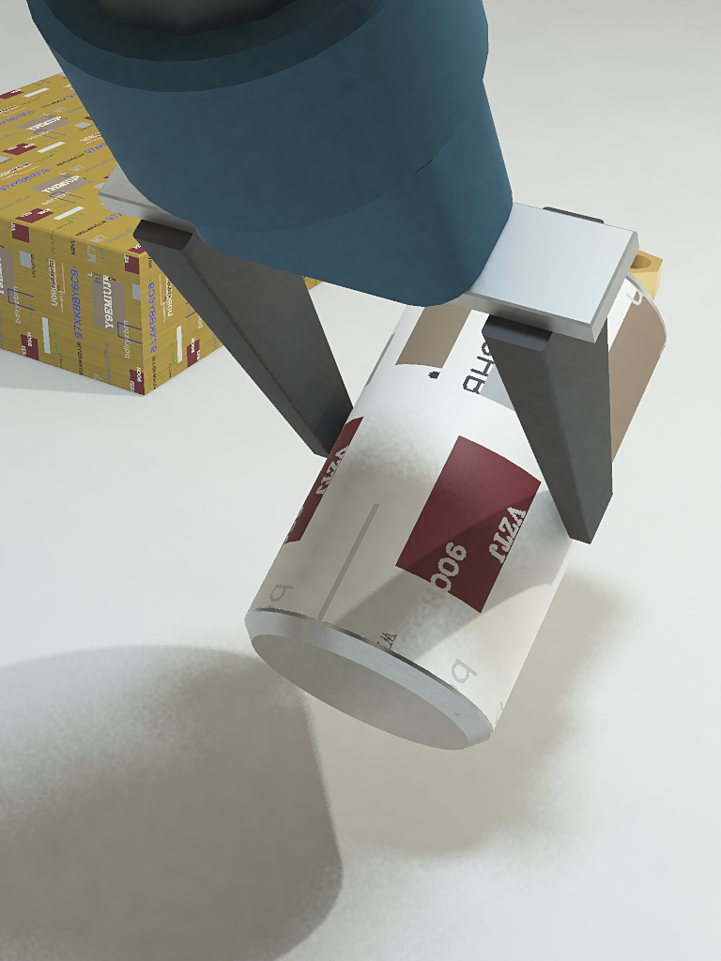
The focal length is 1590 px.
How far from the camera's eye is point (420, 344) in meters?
0.390

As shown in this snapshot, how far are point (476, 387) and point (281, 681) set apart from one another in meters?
0.134

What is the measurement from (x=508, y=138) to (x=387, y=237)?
64.7 centimetres

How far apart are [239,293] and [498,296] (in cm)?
7.6

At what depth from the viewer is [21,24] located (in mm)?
1063

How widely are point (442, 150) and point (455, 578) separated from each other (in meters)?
0.128

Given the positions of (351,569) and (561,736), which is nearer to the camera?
(351,569)

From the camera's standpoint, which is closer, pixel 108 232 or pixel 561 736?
pixel 561 736

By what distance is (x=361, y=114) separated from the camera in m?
0.238

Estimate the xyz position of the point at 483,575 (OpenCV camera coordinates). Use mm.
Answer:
(28, 22, 365)

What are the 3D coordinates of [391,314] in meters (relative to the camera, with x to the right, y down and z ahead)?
(0.013, -0.072, 0.692)

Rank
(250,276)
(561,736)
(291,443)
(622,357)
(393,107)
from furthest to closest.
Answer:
(291,443) → (561,736) → (622,357) → (250,276) → (393,107)

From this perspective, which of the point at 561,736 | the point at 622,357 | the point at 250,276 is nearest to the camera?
the point at 250,276

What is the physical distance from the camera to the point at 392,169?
0.250 meters

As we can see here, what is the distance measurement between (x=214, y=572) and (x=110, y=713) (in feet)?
0.252

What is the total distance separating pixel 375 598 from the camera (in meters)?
0.359

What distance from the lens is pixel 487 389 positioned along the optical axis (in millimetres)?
377

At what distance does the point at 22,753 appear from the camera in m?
0.440

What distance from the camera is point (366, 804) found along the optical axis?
427 mm

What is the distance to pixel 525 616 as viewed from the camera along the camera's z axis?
1.231ft

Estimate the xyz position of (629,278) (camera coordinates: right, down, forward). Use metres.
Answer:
(0.067, -0.050, 0.394)

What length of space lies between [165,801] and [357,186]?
0.226 meters
